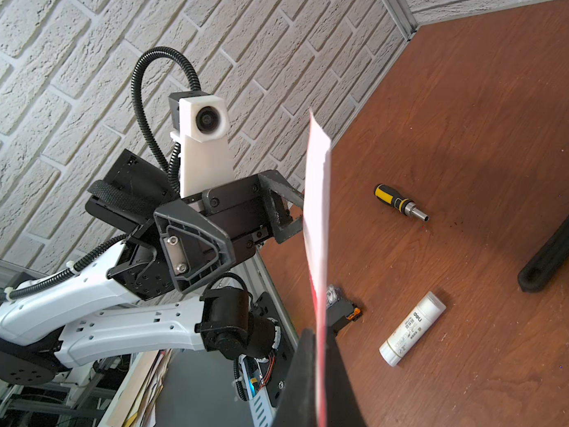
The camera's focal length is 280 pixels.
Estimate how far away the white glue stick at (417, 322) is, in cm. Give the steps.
Physical size ≈ 9.7 cm
Edge pixels: (384, 359), (438, 299)
Size in pixels = sqrt((438 - 384)^2 + (359 - 299)^2) = 81 px
Distance from the camera = focal length * physical size / size in pixels = 280 * 9.7 / 81 = 33.5 cm
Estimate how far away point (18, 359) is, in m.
0.350
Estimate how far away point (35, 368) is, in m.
0.365
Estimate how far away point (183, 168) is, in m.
0.229
